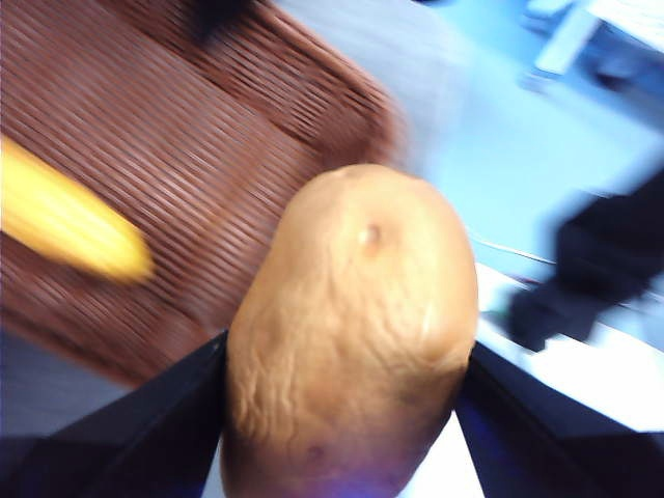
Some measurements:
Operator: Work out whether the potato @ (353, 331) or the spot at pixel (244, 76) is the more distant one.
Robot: the spot at pixel (244, 76)
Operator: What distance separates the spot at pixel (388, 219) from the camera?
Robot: about 10.0 cm
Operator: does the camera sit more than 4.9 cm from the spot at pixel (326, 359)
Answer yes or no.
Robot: yes
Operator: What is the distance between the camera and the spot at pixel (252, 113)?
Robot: about 34.9 cm
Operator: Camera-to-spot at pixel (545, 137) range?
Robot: about 145.2 cm
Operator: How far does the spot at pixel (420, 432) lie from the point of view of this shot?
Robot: about 10.1 cm
